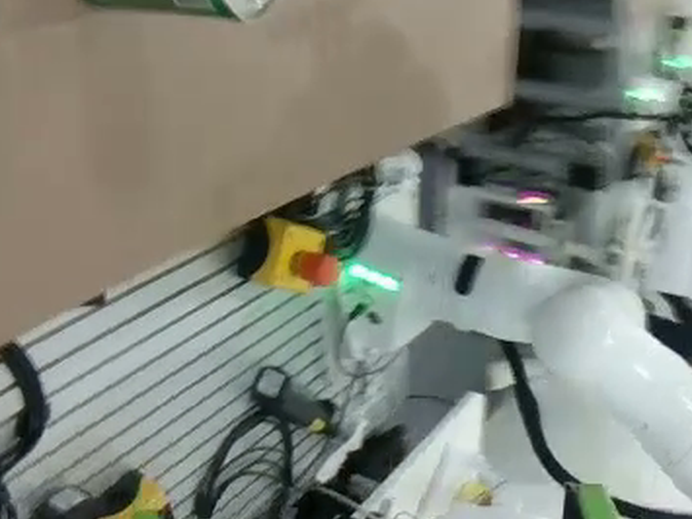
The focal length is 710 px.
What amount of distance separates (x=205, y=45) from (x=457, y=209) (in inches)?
103.54

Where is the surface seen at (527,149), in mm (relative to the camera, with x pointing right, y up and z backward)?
(733, 453, -2786)

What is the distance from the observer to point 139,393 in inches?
28.70

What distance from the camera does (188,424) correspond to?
80.6cm

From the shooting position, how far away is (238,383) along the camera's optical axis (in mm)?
863

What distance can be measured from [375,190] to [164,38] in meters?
0.520

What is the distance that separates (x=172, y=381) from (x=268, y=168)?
0.301 metres

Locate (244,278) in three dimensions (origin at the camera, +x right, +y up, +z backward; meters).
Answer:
(-0.119, -0.021, -0.824)

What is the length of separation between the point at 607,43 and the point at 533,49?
32.8 centimetres

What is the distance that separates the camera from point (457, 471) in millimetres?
1269

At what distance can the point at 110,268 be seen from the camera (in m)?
0.482

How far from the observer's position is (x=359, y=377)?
107.4 centimetres

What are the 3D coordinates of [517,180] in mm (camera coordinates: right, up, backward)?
(698, 328, -2822)

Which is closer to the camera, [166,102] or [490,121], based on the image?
[166,102]

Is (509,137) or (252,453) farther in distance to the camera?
(509,137)

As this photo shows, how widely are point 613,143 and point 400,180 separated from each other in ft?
5.347

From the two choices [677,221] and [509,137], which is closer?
[677,221]

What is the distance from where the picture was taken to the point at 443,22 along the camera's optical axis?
31.04 inches

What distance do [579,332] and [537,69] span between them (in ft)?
7.461

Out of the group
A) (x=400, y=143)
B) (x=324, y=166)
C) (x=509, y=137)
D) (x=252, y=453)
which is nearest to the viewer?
(x=324, y=166)

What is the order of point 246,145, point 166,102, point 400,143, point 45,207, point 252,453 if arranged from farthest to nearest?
point 252,453, point 400,143, point 246,145, point 166,102, point 45,207

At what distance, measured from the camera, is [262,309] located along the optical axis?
867 mm

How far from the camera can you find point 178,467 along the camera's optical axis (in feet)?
2.641
